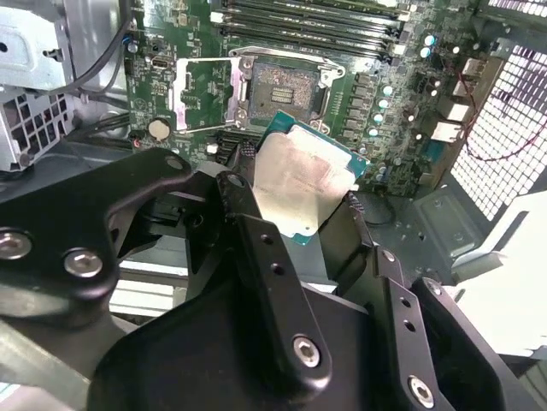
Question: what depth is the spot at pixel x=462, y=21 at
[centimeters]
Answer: 27.4 centimeters

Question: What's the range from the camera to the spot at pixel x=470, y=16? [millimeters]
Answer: 271 millimeters

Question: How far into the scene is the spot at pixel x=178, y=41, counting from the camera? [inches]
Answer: 11.3 inches

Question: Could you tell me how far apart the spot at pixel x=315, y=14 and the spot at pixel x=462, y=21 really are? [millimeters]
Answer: 120 millimeters

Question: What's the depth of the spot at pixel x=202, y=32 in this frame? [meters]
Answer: 0.283 meters

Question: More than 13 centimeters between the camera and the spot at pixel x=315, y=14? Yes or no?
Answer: yes

